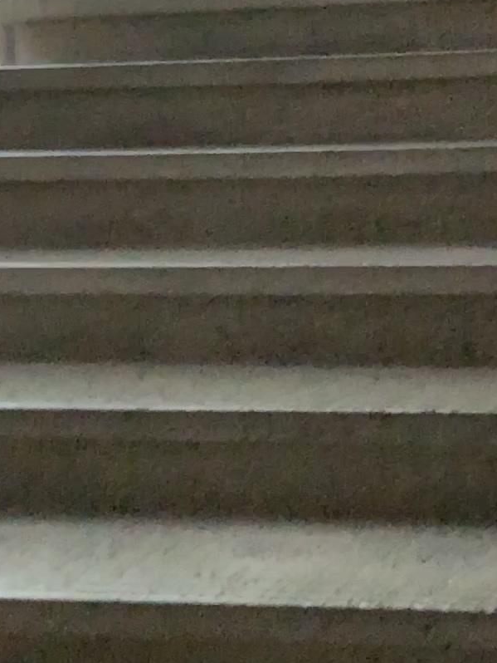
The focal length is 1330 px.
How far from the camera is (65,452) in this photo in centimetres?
189

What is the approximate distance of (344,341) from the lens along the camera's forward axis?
204 centimetres

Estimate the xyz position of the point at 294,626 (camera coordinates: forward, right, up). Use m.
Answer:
(1.48, 0.05, -0.33)

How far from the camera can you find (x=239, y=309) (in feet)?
6.81

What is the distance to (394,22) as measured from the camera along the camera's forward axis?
2.84 meters

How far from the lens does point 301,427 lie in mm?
1816

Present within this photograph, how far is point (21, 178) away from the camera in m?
2.49

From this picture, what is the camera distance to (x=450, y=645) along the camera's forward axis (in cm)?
146

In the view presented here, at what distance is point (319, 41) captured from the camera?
2.84 metres

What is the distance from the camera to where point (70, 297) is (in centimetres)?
213

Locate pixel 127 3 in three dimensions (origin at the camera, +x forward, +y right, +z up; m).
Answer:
(3.13, -0.27, 0.74)
